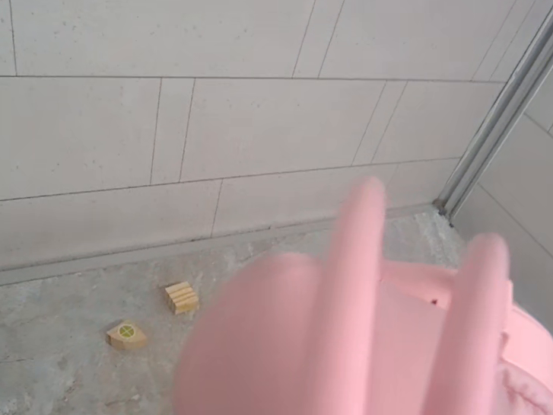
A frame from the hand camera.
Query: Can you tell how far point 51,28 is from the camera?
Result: Its depth is about 47 centimeters.
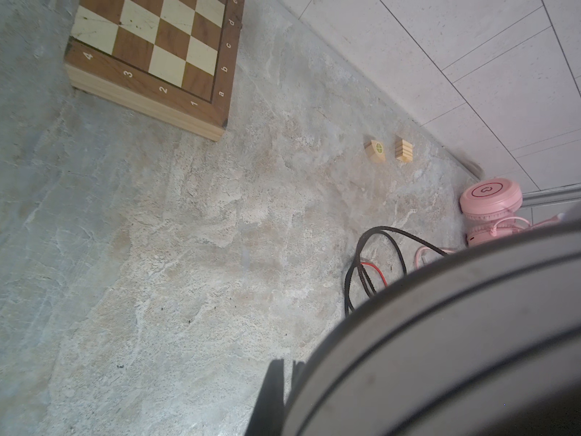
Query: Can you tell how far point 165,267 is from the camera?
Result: Its depth is about 22 centimeters.
